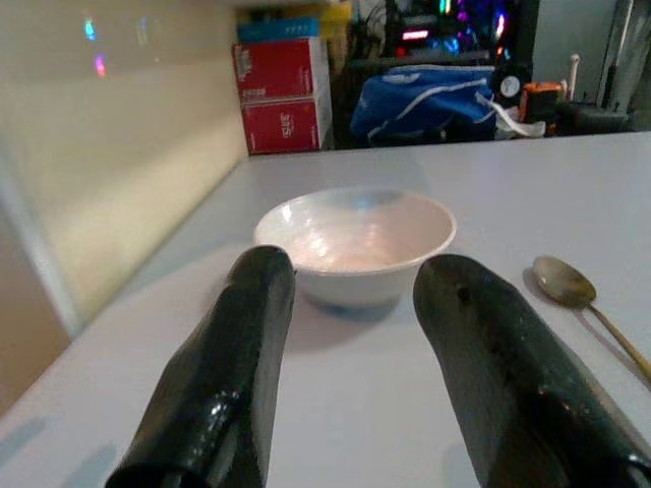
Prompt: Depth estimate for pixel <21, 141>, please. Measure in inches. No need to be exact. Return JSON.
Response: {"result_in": 13}

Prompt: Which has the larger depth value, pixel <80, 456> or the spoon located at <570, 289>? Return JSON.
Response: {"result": "spoon located at <570, 289>"}

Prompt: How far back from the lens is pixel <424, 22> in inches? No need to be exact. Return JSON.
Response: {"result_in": 44}

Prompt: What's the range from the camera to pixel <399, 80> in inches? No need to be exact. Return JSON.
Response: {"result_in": 31}

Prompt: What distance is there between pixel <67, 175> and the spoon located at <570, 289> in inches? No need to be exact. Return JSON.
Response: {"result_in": 17}

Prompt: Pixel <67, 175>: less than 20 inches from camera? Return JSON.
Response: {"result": true}

